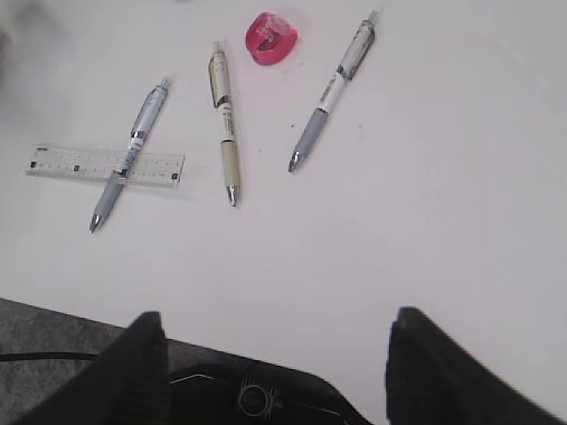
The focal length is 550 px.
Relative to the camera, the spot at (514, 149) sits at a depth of 15.8 inches.
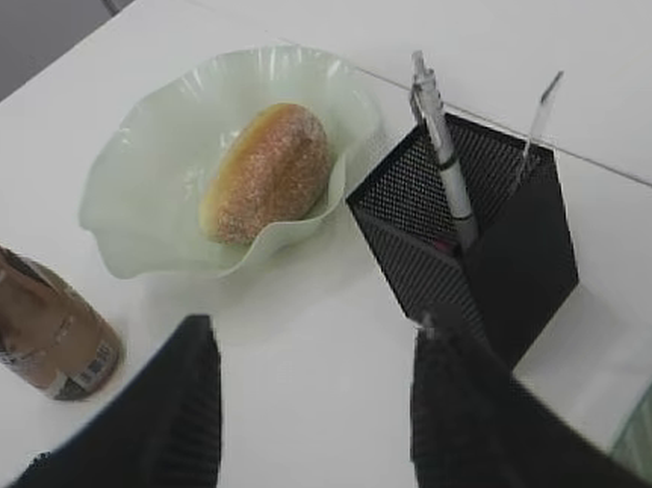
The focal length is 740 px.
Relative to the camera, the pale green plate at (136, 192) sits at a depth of 21.8 inches.
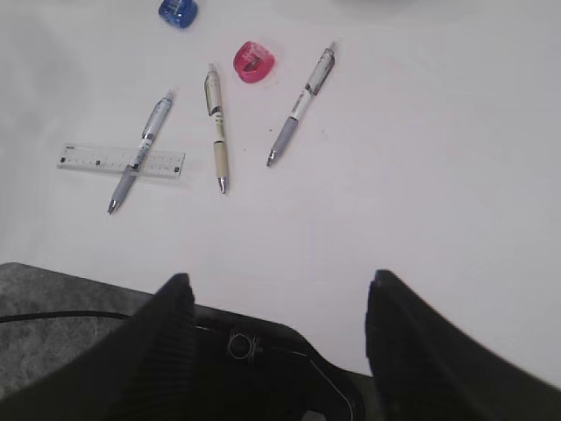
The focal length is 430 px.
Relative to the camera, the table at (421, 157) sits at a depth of 16.1 inches.
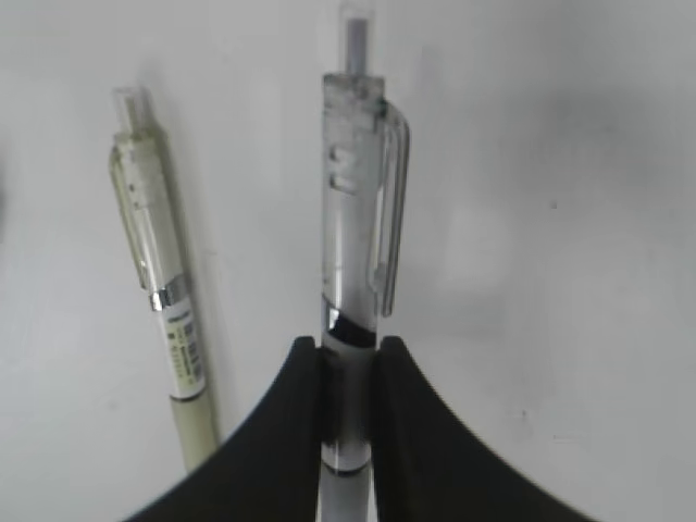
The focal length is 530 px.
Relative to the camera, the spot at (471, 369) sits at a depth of 6.4 inches.
